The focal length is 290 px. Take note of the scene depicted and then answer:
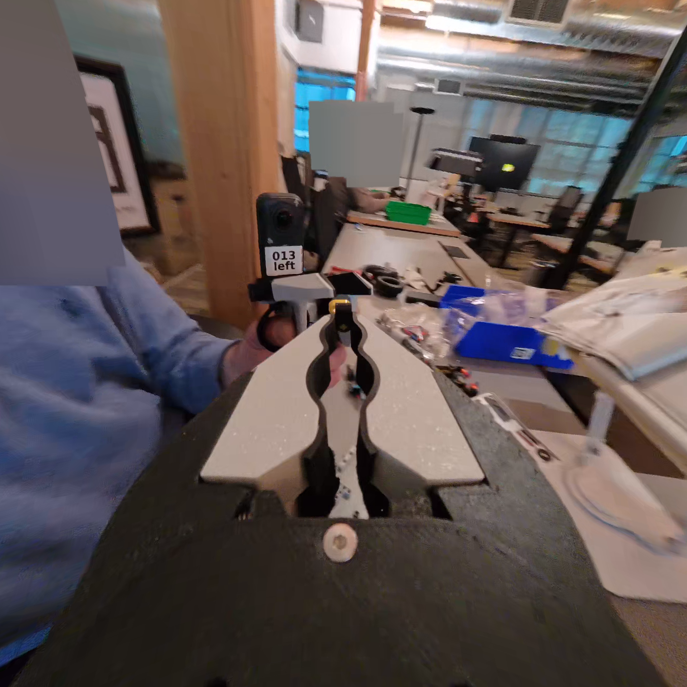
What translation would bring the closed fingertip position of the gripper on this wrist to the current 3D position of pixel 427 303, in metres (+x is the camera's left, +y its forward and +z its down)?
(-0.263, 0.753, -0.109)

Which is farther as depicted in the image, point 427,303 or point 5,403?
point 427,303

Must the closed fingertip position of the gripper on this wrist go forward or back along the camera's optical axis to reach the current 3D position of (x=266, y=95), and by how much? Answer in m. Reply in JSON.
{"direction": "forward", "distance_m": 0.496}

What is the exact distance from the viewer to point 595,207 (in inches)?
36.81

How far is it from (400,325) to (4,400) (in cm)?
64.9

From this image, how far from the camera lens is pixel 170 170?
8.449 ft

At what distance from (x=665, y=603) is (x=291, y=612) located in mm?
506

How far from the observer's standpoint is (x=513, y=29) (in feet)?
11.22

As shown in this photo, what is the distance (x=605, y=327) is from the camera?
40.2 centimetres

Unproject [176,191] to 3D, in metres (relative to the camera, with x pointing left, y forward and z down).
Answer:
(1.537, 2.660, -1.402)

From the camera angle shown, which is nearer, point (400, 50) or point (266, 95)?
point (266, 95)

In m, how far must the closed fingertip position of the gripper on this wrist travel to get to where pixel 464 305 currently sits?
0.73

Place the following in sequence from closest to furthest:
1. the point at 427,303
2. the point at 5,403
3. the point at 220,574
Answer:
the point at 220,574
the point at 5,403
the point at 427,303

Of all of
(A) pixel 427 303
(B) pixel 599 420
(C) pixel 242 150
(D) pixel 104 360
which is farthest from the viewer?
(A) pixel 427 303

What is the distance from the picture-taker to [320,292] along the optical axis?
0.572 ft

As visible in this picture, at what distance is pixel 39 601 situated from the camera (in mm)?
250

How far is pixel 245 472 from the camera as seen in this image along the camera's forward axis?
6.4 cm

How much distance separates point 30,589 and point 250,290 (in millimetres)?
313

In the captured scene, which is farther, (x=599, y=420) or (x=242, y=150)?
(x=242, y=150)

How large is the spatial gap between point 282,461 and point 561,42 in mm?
5734

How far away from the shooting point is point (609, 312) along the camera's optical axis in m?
0.42

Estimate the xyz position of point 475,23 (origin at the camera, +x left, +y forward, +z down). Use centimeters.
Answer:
(-158.5, 346.4, -384.7)

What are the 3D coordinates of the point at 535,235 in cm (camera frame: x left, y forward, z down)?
(-193.9, 290.6, -108.4)

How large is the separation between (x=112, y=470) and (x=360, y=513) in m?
0.28

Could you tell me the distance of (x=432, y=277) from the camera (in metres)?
1.16

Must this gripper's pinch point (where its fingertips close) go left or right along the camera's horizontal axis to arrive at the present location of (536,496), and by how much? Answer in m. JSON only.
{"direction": "right", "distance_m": 0.040}

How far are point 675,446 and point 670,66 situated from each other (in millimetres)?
1084
